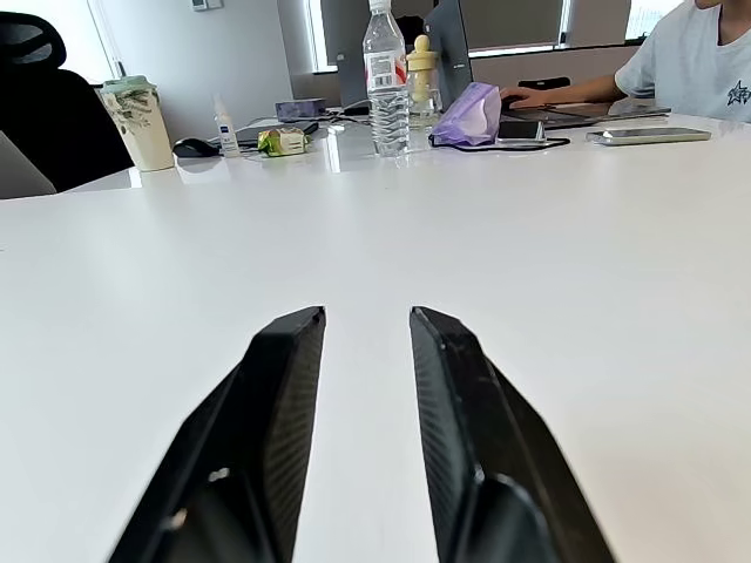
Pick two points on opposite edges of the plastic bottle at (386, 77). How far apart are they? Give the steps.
Real span: about 6.7 cm
Edge pixels: (366, 79), (407, 76)
Apparent span = sqrt((407 - 366)^2 + (79 - 76)^2) = 41 px
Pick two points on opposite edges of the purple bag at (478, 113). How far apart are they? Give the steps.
Real span: about 10.0 cm
Edge pixels: (446, 112), (498, 114)
Apparent span = sqrt((498 - 446)^2 + (114 - 112)^2) = 52 px
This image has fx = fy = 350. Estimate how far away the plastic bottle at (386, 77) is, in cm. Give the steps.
Depth = focal length * real span / apparent span = 350 * 6.7 / 41 = 57.2 cm
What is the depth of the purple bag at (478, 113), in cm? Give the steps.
Depth = focal length * real span / apparent span = 350 * 10.0 / 52 = 67.3 cm
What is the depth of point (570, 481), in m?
0.057
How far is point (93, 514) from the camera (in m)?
0.134
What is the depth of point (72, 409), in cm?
18.1
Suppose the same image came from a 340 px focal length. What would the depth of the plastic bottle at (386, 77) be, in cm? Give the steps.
Depth = focal length * real span / apparent span = 340 * 6.7 / 41 = 55.6 cm
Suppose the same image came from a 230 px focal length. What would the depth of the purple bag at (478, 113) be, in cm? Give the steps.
Depth = focal length * real span / apparent span = 230 * 10.0 / 52 = 44.2 cm
